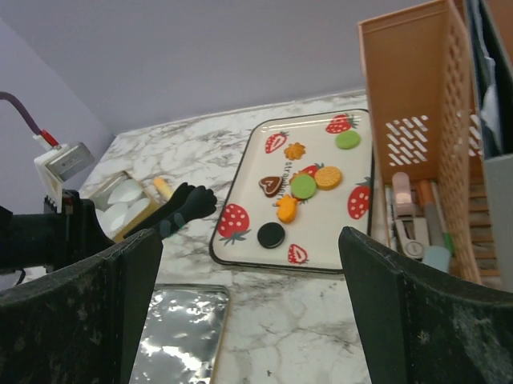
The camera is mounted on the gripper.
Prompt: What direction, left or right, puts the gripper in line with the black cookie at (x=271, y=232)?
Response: right

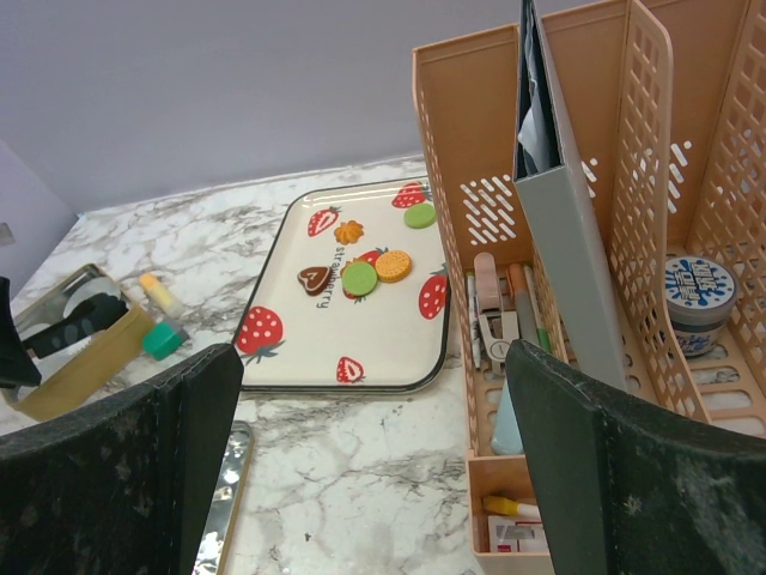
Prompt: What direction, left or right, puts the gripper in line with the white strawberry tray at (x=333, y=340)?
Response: left

